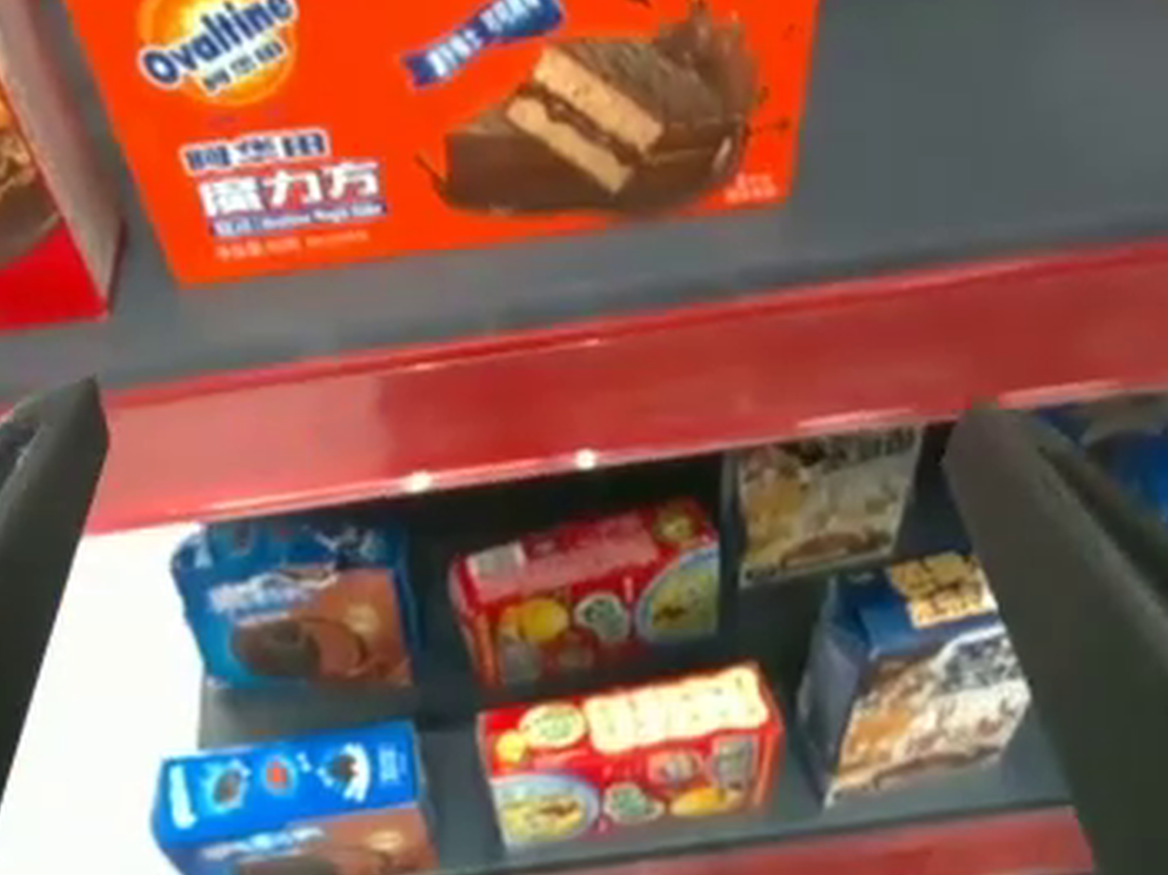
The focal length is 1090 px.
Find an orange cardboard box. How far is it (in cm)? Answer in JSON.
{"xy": [427, 61], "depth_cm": 24.8}
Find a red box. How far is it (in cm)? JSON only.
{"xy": [633, 756], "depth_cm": 52.7}
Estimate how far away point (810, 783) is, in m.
0.58
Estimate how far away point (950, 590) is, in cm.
49.3
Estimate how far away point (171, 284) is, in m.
0.29
